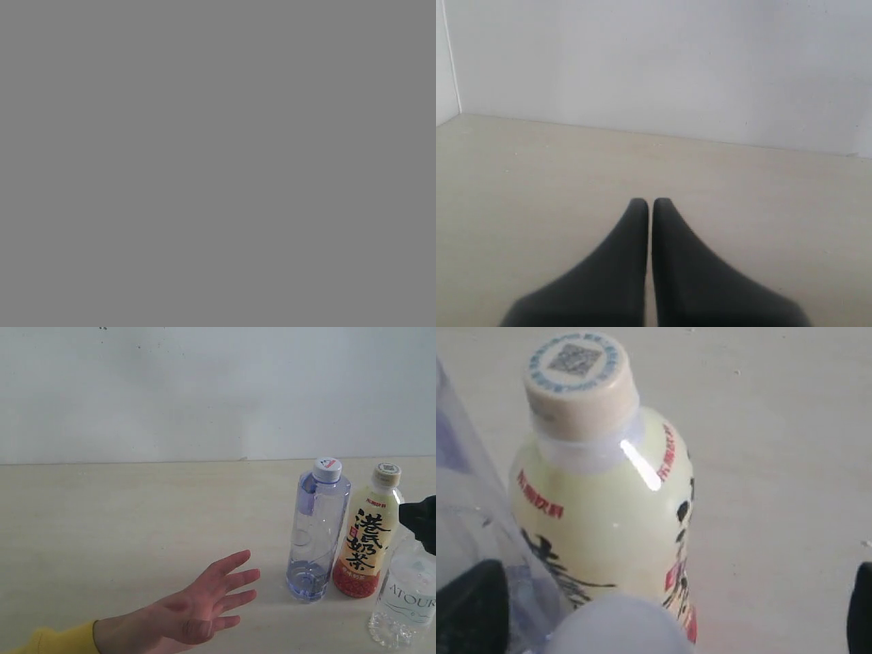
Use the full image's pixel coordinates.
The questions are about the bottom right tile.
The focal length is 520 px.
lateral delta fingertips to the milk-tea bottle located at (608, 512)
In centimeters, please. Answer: left by 2.3 cm
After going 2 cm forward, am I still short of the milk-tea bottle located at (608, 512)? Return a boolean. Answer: true
